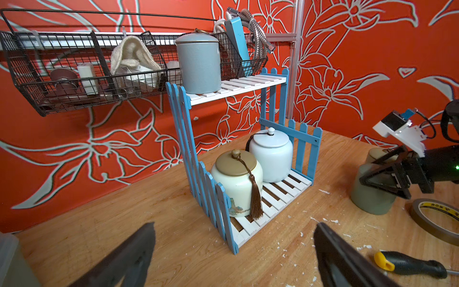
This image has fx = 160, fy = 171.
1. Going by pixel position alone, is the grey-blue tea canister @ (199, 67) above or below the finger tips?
above
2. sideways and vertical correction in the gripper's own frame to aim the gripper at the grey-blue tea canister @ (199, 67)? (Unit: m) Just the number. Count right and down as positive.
(-0.056, -0.065)
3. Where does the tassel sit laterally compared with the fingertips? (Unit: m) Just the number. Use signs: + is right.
0.053
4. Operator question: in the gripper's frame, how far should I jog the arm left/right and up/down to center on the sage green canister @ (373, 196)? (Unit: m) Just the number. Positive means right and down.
(0.324, 0.190)
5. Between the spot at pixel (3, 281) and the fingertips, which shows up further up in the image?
the fingertips
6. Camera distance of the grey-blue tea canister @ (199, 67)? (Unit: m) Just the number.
0.281
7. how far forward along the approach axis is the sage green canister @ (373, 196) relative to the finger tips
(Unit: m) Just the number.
0.211
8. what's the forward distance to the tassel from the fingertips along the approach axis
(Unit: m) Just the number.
0.188
